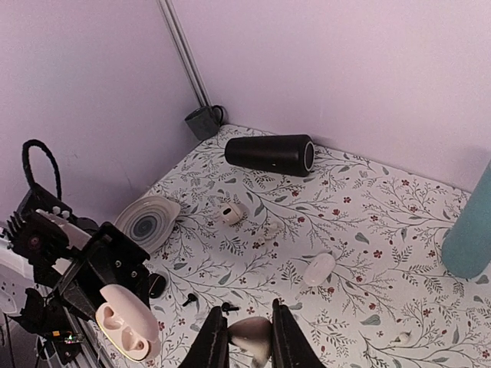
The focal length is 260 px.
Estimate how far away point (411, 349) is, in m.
0.286
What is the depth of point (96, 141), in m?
0.635
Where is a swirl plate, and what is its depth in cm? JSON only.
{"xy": [149, 221], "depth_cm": 62.5}
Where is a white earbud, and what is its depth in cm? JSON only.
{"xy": [252, 336], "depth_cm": 8.3}
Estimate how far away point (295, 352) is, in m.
0.061
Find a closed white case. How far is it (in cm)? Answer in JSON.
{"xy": [319, 268], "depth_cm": 41.4}
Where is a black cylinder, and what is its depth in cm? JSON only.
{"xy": [270, 154], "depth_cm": 58.6}
